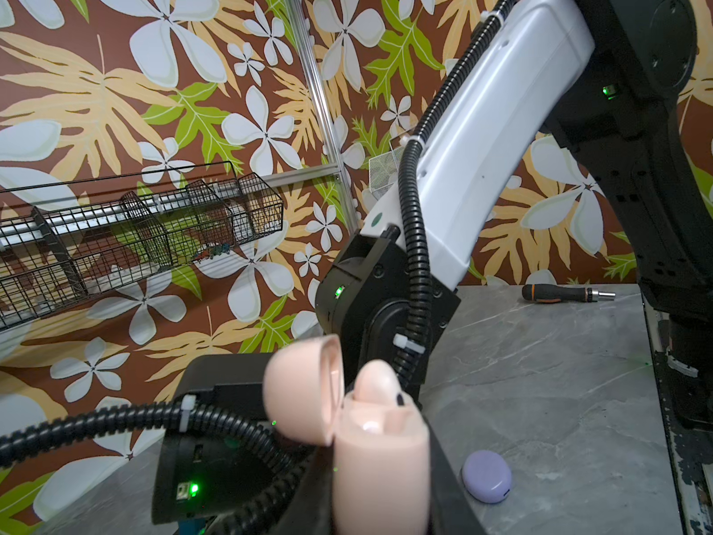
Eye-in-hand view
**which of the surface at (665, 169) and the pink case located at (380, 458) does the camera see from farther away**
The surface at (665, 169).

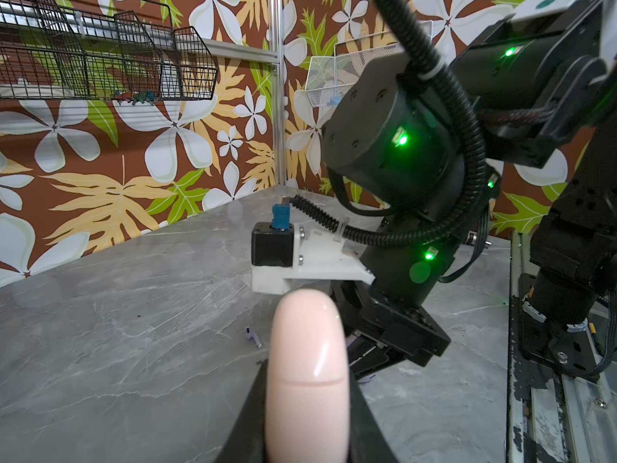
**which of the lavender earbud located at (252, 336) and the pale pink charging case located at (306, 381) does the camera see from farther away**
The lavender earbud.

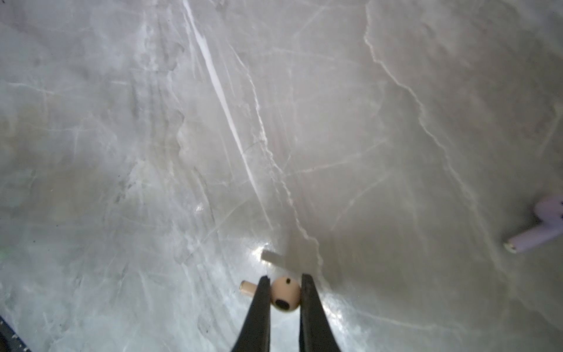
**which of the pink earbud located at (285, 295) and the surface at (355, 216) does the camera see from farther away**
The surface at (355, 216).

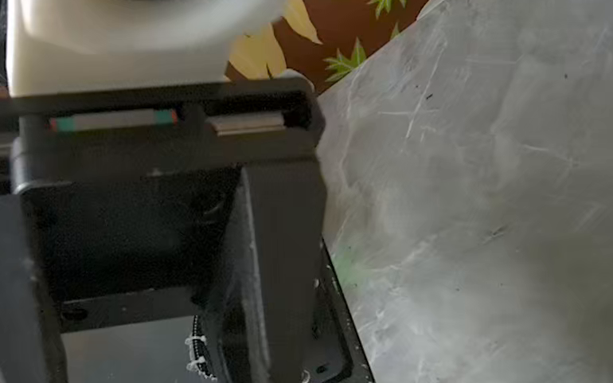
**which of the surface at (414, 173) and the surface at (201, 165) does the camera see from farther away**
The surface at (414, 173).

